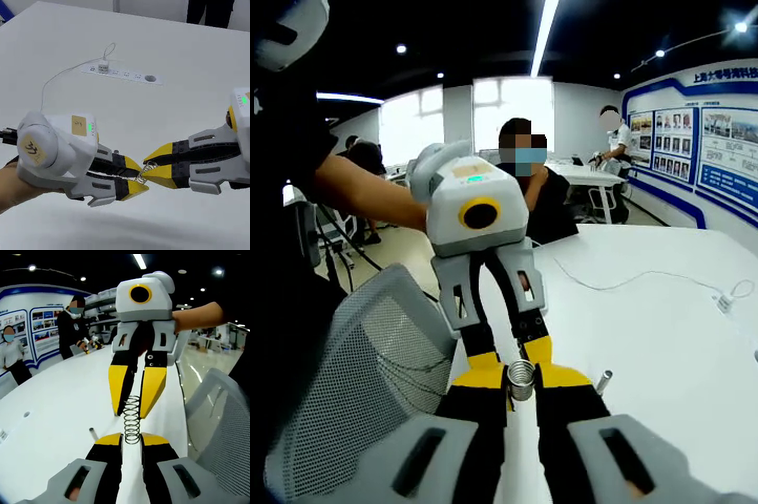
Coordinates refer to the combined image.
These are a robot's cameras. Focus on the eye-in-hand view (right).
the pin @ (603, 380) range from camera	0.21 m
the surface at (645, 198) depth estimate	3.28 m
the surface at (405, 102) camera distance	3.78 m
